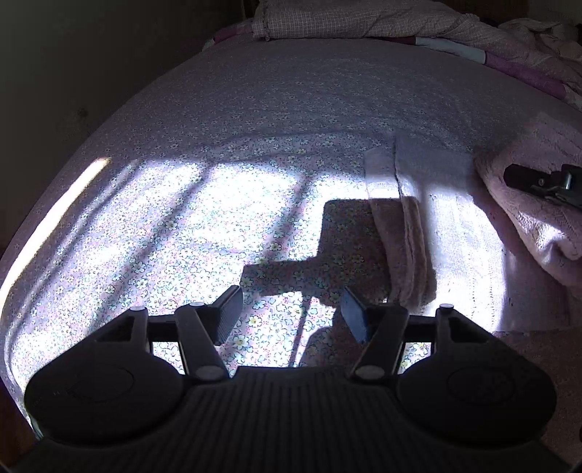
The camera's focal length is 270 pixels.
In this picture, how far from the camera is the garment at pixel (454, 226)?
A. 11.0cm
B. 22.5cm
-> B.
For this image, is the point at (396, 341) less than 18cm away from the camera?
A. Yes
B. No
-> A.
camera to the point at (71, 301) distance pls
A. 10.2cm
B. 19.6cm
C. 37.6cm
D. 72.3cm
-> B.
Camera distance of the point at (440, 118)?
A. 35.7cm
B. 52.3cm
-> A.
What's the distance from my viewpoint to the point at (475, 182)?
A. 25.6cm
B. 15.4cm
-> A.
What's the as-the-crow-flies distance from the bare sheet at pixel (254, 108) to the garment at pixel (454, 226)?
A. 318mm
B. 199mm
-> A.
